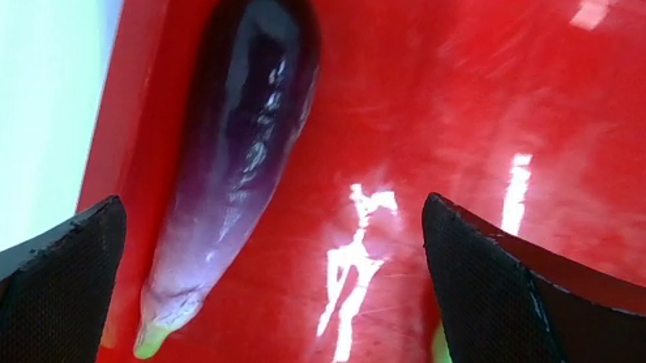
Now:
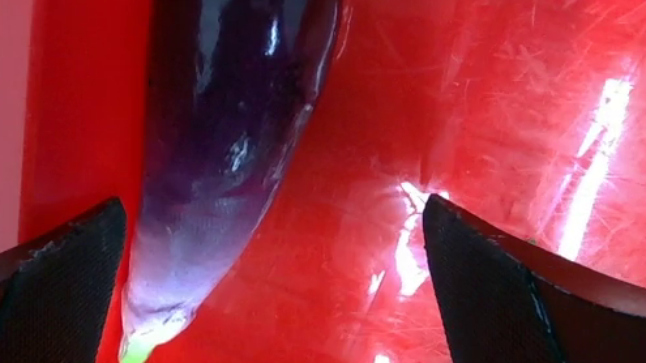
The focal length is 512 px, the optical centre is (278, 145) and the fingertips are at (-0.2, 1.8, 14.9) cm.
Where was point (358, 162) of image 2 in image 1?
[326, 177]
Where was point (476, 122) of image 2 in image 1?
[406, 145]
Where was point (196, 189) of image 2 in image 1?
[220, 185]
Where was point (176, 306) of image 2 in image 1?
[193, 289]
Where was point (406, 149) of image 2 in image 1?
[360, 166]
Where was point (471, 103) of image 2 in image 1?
[402, 132]
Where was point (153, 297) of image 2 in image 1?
[174, 282]
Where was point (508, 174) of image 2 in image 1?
[431, 181]
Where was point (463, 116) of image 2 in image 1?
[397, 142]
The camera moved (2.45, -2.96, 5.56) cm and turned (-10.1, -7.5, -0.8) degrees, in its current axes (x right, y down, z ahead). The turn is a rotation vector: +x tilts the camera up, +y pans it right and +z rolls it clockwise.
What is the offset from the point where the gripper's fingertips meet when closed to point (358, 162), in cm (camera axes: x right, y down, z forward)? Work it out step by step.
Same point in image 1: (326, 177)
Lens distortion: small
With the camera's turn undone = (326, 177) rotated by (10.1, 7.5, 0.8) degrees = (396, 87)
Shift in y = 87 - 162 = -75 px
Pixels from centre = 87 - 145 = -58 px
Depth = (focal length · move down - pixels from centre · move ahead) / shift = (512 · (-2.96) - (-58) · 5.56) / (-75) = (-1515.52 - (-322.48)) / (-75) = -1193.04 / (-75) = 15.9 cm
Right of the camera = (x - centre x) · depth / focal length = (358 - 278) · 15.9 / 512 = 2.5 cm
Down from the camera = (y - centre y) · depth / focal length = (162 - 145) · 15.9 / 512 = 0.5 cm
Offset = (right, down, depth) - fingertips = (2.5, 0.5, 15.9) - (-0.2, 1.8, 14.9) = (2.7, -1.3, 1.0) cm
If I closed now, would that point be between the fingertips? no
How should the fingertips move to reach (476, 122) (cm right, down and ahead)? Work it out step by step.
Same point in image 1: (406, 145)
Lens distortion: small
With the camera's turn undone = (406, 145) rotated by (10.1, 7.5, 0.8) degrees = (484, 54)
Shift in y = 54 - 122 = -68 px
Pixels from centre = 54 - 145 = -91 px
Depth = (focal length · move down - pixels from centre · move ahead) / shift = (512 · (-2.96) - (-91) · 5.56) / (-68) = (-1515.52 - (-505.96)) / (-68) = -1009.56 / (-68) = 14.8 cm
Right of the camera = (x - centre x) · depth / focal length = (476 - 278) · 14.8 / 512 = 5.7 cm
Down from the camera = (y - centre y) · depth / focal length = (122 - 145) · 14.8 / 512 = -0.7 cm
Offset = (right, down, depth) - fingertips = (5.7, -0.7, 14.8) - (-0.2, 1.8, 14.9) = (5.9, -2.5, -0.1) cm
If I closed now, would that point be between the fingertips? no
